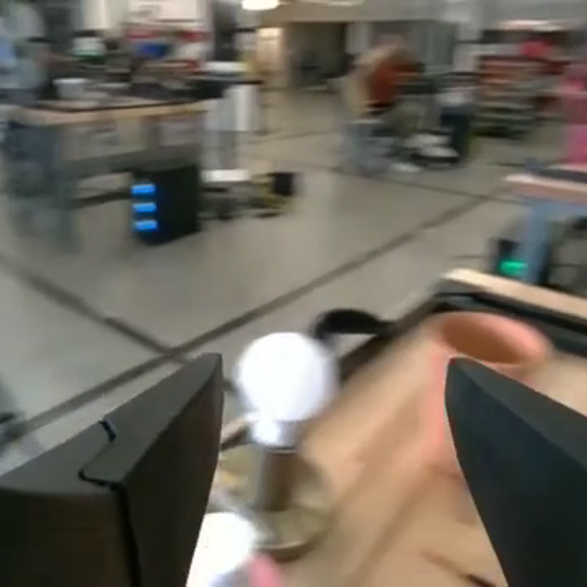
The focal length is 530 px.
vertical offset of the white cap seen at (x=225, y=548) from the tool axis in the gripper's frame, in cm?
=> down: 9.0
is the white cap seen at (x=225, y=548) on the gripper's right side
(Y/N)
=> N
